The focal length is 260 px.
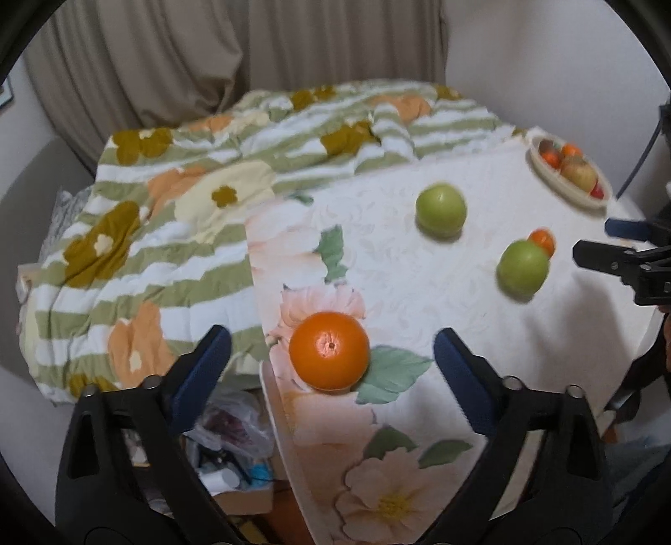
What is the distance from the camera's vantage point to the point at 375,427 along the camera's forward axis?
0.536ft

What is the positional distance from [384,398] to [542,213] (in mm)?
321

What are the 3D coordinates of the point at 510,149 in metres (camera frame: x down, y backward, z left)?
(-0.200, -0.371, -0.332)

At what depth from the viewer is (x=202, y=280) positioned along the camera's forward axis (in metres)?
0.491

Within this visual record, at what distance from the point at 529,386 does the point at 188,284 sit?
591mm

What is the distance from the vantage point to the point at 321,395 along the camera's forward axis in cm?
18.2

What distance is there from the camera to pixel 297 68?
1.085 metres

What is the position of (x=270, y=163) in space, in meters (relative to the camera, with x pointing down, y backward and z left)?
(-0.249, -0.648, 0.170)

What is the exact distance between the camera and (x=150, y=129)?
2.298 feet

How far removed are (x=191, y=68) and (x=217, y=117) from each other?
32.0cm

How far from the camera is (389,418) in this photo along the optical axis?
167 mm

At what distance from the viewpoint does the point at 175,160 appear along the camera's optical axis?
0.696 meters

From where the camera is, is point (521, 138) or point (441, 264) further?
point (521, 138)

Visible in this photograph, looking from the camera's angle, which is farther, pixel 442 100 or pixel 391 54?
pixel 391 54

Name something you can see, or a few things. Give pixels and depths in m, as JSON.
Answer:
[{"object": "larger round orange", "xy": [329, 350], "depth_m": 0.160}]

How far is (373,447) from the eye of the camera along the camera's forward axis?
154 mm

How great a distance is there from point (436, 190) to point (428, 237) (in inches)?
2.06

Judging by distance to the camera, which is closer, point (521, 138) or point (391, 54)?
point (521, 138)
